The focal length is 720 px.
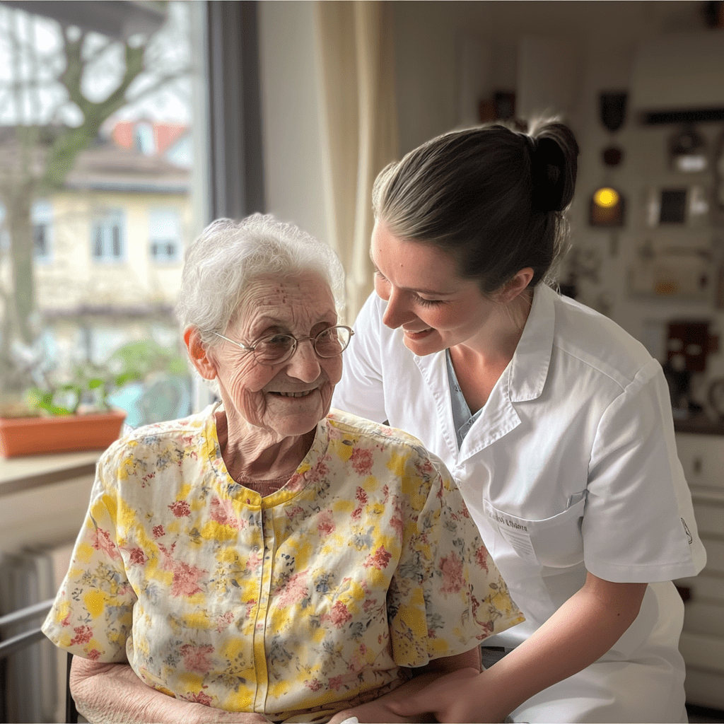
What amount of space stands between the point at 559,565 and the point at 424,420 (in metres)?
0.37

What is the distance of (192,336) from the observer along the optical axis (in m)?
1.14

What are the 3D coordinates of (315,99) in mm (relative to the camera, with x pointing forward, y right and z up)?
(2527, -162, 918)

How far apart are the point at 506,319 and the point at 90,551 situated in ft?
2.65

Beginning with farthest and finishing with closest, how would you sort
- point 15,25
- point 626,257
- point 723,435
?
point 626,257
point 723,435
point 15,25

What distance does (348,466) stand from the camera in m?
1.10

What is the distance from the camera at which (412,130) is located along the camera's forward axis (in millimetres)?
2959

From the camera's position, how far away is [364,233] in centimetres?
230

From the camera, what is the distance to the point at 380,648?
3.44ft

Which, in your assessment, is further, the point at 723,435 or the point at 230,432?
the point at 723,435

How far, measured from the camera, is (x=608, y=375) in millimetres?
1189

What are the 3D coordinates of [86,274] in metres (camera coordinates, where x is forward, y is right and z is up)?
(2.23, -0.85, 0.27)

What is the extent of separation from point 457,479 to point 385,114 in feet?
4.90

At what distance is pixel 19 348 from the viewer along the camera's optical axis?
212 centimetres

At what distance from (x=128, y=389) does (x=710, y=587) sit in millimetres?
2078

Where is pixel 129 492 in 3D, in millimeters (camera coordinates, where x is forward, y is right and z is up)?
(1106, -357, -200)

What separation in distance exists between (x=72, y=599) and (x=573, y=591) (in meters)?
0.87

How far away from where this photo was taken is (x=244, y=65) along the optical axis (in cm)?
247

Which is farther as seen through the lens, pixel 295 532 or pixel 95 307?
pixel 95 307

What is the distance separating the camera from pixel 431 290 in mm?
1159

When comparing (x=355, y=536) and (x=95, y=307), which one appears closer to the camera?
(x=355, y=536)

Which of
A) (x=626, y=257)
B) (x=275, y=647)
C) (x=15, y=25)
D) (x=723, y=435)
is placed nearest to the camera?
(x=275, y=647)

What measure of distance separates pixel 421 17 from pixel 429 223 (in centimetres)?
218
